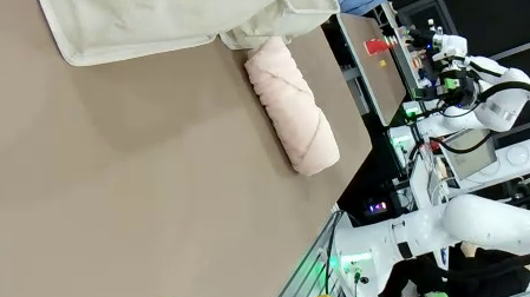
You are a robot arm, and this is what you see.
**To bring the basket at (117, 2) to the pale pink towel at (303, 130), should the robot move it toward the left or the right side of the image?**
right

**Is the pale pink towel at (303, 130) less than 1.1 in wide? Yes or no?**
no

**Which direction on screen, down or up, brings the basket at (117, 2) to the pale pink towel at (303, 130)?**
down

